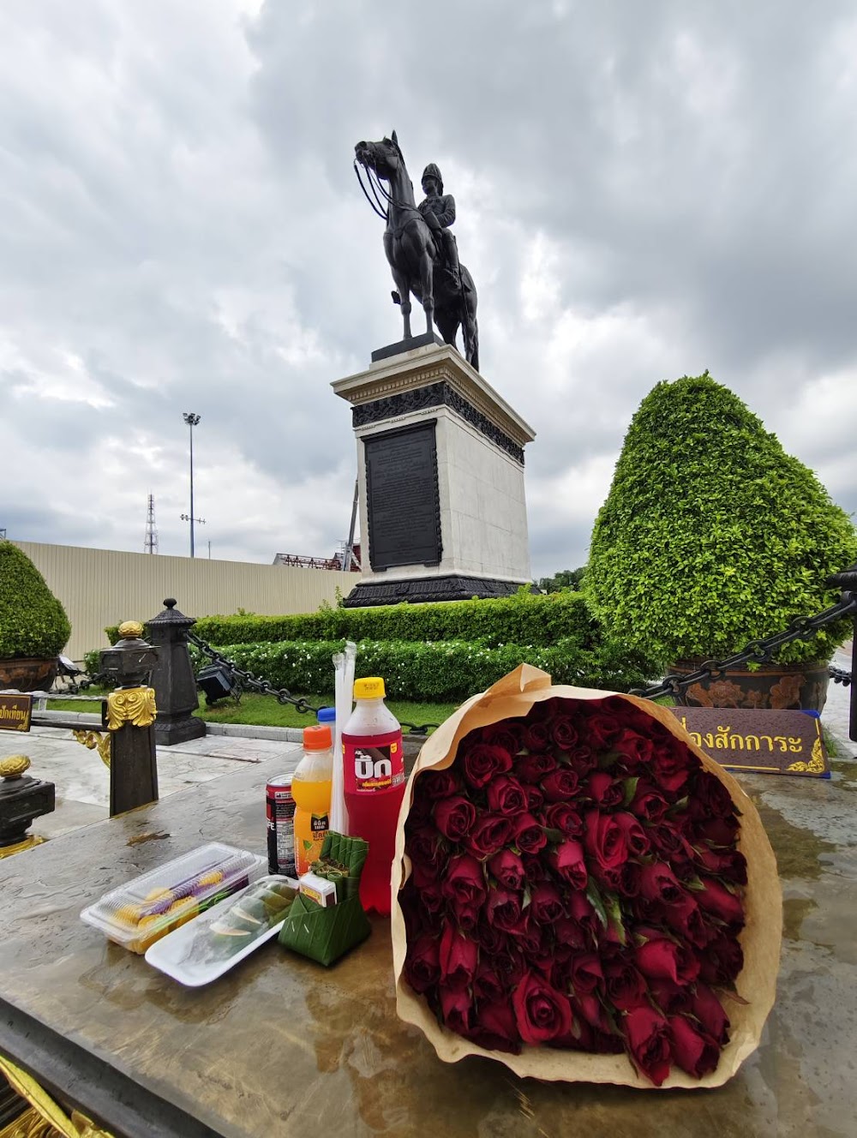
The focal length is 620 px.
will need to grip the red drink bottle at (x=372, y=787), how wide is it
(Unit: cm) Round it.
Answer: 6
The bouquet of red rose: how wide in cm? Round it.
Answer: 35
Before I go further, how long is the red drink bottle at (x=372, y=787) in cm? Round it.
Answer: 25
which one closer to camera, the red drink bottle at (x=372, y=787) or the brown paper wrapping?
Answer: brown paper wrapping
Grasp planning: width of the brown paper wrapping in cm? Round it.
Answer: 35
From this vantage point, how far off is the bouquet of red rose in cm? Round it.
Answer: 48
